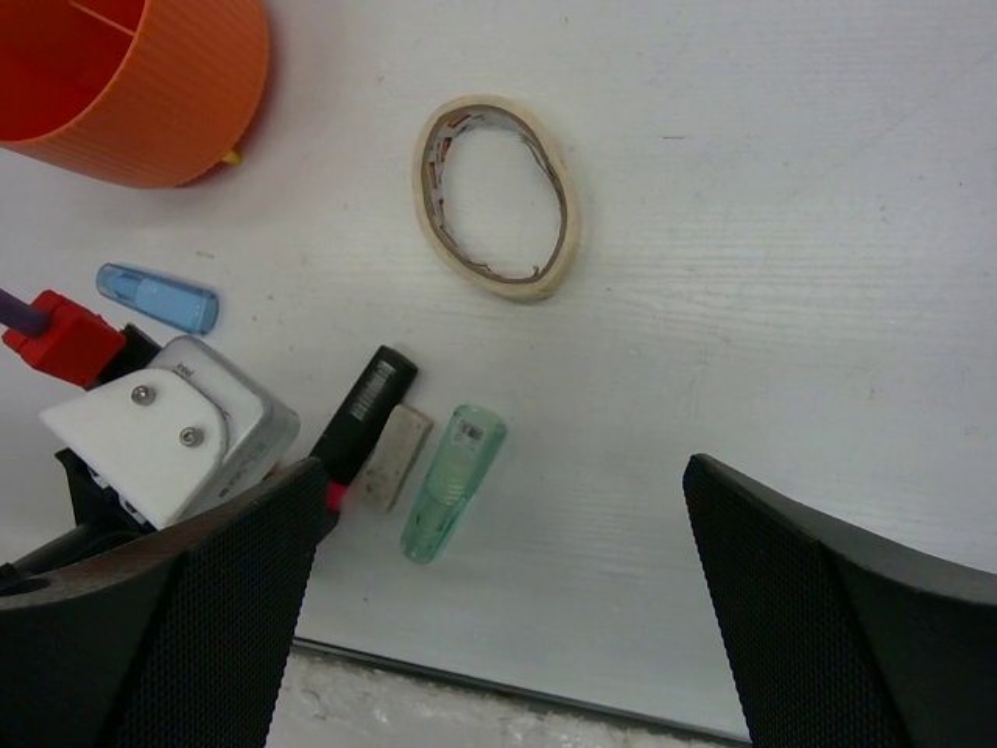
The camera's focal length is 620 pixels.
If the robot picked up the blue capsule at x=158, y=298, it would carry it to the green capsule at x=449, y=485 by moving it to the right in the frame.
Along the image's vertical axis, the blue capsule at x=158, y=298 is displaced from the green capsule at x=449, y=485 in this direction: up.
